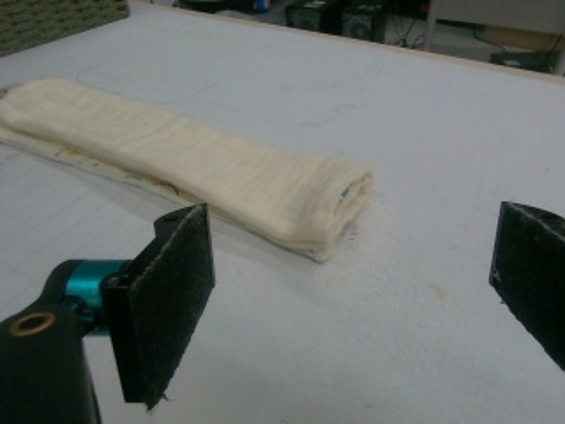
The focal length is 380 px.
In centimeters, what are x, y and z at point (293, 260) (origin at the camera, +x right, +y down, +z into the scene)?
(0.7, 2.6, 20.8)

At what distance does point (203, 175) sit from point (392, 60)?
0.284 meters

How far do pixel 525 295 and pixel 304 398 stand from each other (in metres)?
0.100

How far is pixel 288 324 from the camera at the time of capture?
180 millimetres

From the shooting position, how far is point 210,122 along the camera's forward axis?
32.4 cm

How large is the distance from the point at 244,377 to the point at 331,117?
227mm

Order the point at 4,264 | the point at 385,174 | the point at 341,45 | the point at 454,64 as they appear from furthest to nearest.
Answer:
the point at 341,45 > the point at 454,64 > the point at 385,174 > the point at 4,264

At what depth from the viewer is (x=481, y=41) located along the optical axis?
7.310 feet

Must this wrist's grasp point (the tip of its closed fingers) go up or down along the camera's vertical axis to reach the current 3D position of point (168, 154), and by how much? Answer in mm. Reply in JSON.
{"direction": "up", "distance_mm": 45}

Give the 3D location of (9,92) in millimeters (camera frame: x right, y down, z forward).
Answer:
(-216, -95, 320)

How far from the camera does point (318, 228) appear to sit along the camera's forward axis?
190mm

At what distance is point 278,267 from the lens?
8.09 inches

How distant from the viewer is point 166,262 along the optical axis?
0.261ft

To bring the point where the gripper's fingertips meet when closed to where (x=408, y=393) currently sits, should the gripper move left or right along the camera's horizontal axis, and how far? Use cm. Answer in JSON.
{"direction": "right", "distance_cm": 3.4}

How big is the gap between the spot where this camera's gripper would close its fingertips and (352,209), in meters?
0.110

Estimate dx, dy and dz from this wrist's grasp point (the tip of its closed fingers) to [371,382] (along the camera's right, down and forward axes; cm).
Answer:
(2.0, 6.3, 4.5)

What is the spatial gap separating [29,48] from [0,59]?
36mm

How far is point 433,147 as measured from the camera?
11.15 inches

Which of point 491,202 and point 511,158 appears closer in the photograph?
point 491,202

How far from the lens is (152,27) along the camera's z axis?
1.720 ft

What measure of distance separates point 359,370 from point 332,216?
2.85 inches

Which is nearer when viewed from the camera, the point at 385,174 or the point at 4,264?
the point at 4,264

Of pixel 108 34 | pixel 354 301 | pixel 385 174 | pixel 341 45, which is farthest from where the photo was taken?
pixel 108 34

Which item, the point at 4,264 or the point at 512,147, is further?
the point at 512,147

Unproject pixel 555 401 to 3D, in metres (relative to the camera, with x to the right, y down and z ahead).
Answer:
(0.110, 0.077, 0.145)

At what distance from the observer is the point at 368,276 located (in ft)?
0.647

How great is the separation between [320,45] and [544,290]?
1.420 feet
